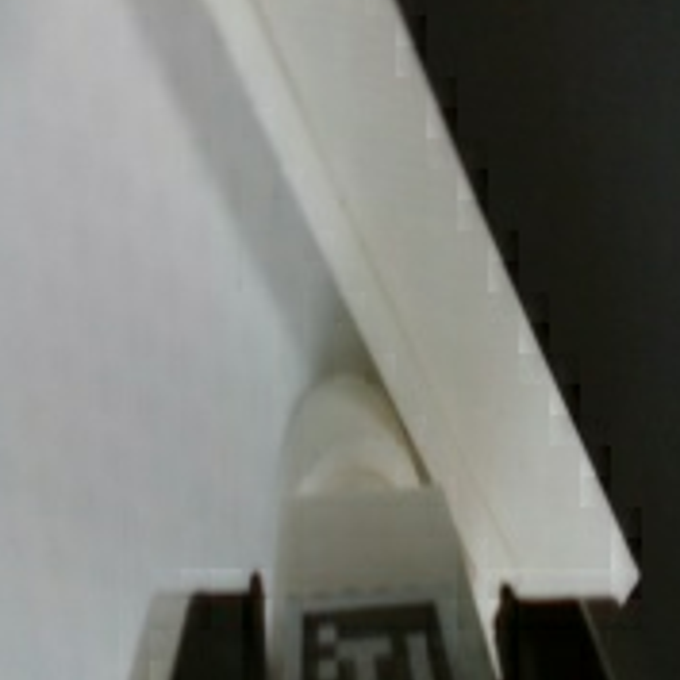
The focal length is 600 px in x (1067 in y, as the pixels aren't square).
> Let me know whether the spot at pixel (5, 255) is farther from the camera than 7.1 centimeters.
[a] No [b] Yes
b
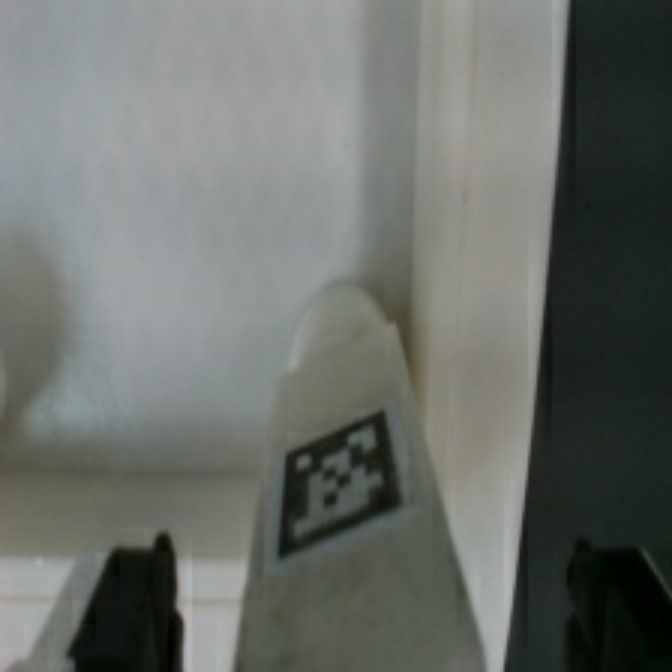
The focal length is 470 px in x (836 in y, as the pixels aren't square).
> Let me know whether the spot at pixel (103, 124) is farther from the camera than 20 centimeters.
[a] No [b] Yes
a
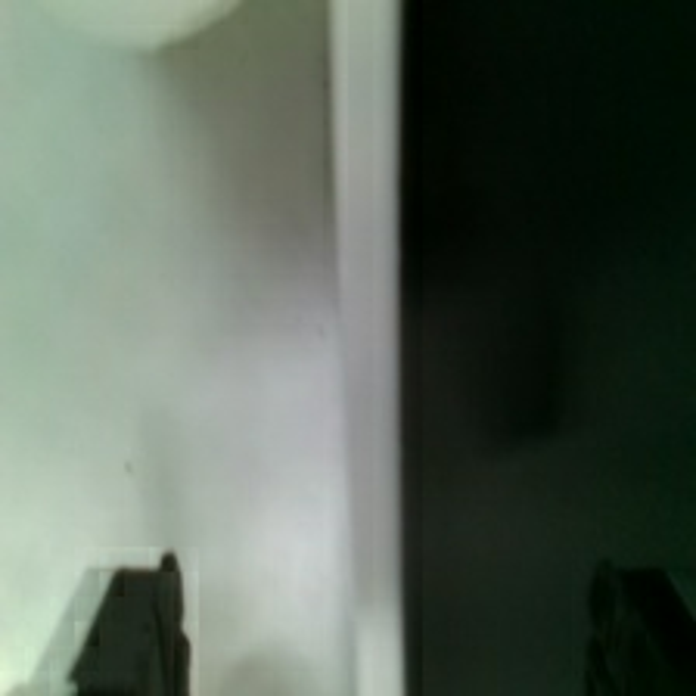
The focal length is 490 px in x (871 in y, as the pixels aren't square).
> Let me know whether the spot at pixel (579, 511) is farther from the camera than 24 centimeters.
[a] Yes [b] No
b
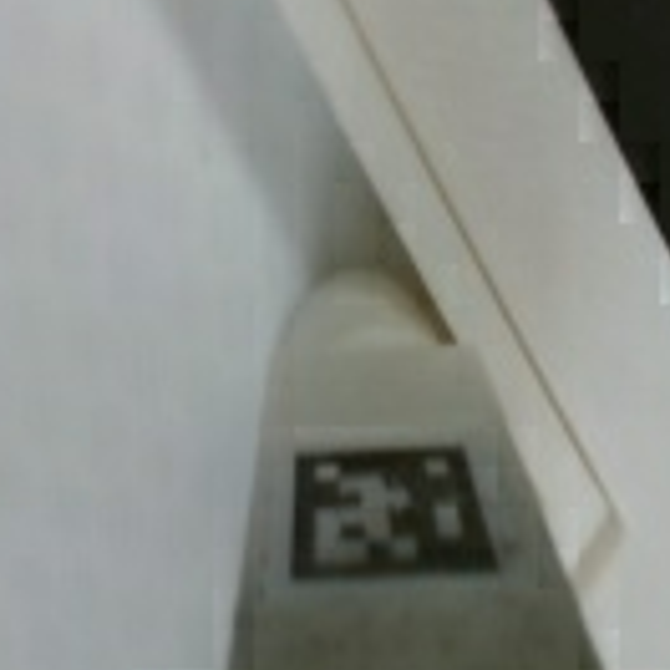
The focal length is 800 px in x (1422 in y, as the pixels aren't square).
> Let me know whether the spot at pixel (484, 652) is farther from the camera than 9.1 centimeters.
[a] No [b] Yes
a
